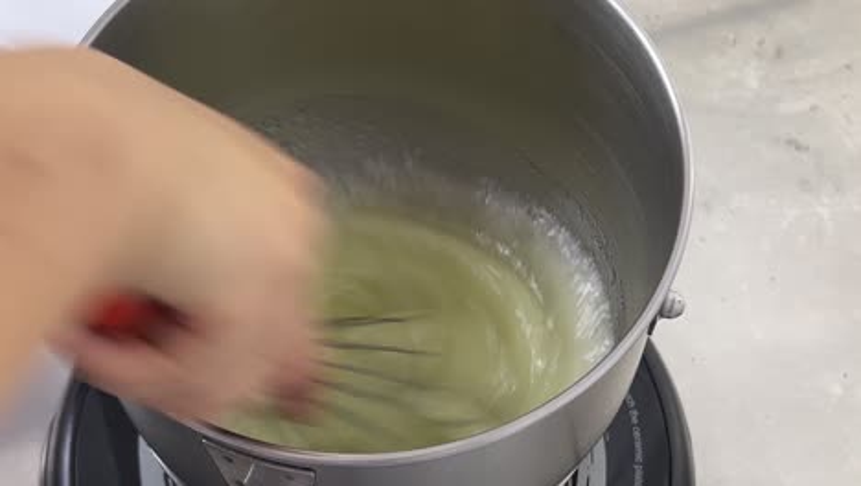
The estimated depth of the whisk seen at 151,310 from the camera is 74.1 centimetres.
